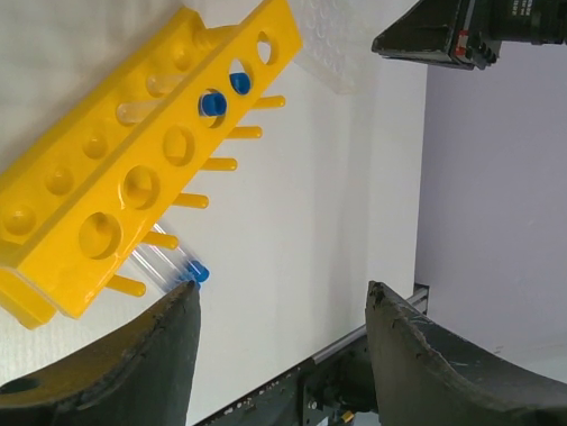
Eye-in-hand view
Would you say point column 253, row 130 lies more than 20 centimeters from where the camera is? Return a boolean.
Answer: True
How distant is point column 309, row 160 from point column 225, row 293 (cm)?
Answer: 17 centimeters
ok so point column 309, row 160 and point column 509, row 101, which one is further away from the camera in this shot
Answer: Point column 509, row 101
Find the depth of point column 145, row 137. I need it in cm.
Answer: 24 centimeters
How far is point column 332, row 284 from me, looking through this camera (cm)?
Answer: 58 centimeters
Does point column 542, row 108 appear closer to the camera than point column 225, row 293 in this picture? Return a boolean.
Answer: False
Can you measure point column 145, row 137 to point column 253, row 130 (cm)?
Answer: 10 centimeters
If I drew a straight line from point column 542, row 108 to point column 332, row 284, how long would it be (cm)?
Answer: 43 centimeters
